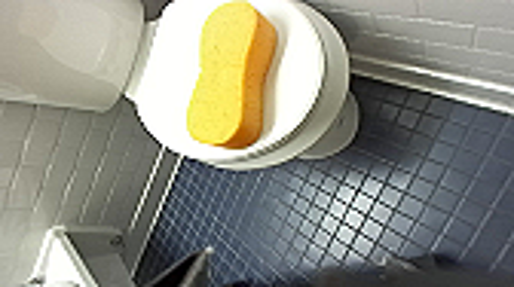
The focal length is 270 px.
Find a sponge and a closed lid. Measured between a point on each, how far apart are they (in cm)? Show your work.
Sponge: pixel (224, 71), depth ~ 41.4 cm
Closed lid: pixel (304, 77), depth ~ 40.4 cm
Gap in the image plane ~ 12.2 cm
Depth gap = 41.4 - 40.4 = 1.0 cm
Distance = sqrt(gap in the image plane**2 + depth gap**2) = sqrt(12.2**2 + 1.0**2) = 12.2 cm
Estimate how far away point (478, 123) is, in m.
0.624
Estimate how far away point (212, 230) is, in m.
1.073
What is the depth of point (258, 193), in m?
0.967
